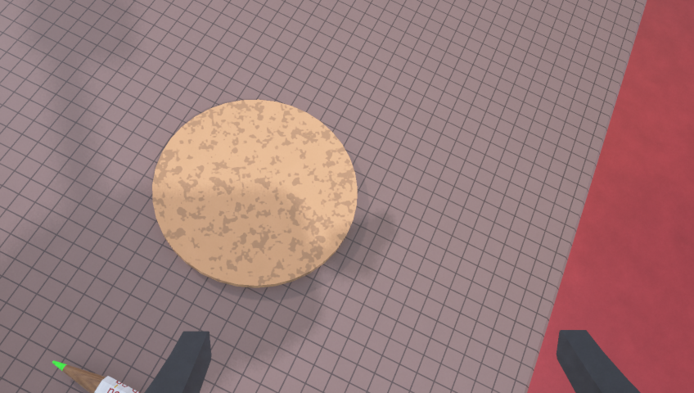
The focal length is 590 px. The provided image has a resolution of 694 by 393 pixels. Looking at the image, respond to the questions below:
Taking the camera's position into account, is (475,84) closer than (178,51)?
No

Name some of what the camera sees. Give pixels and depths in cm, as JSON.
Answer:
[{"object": "coaster", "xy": [254, 193], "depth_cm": 28.0}]

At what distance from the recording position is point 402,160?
0.995 feet

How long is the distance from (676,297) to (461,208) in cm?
120.6

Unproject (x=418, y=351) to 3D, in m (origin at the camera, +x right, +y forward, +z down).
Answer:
(0.032, 0.266, 0.070)

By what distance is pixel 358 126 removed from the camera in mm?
307

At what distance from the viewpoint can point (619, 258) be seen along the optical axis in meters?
1.301

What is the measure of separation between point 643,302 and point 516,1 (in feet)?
3.643

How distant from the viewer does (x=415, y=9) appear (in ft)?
1.129

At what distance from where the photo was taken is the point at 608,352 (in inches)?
47.72

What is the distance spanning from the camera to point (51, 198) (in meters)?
0.268

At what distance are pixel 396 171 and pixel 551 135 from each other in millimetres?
92

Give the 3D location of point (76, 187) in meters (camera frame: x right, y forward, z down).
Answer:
(-0.125, 0.272, -0.004)

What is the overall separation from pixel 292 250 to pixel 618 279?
119.1 centimetres

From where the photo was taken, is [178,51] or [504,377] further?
[178,51]

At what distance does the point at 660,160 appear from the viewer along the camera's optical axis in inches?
55.98

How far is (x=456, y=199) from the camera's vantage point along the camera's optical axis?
0.299m

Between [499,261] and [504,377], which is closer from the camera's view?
[504,377]
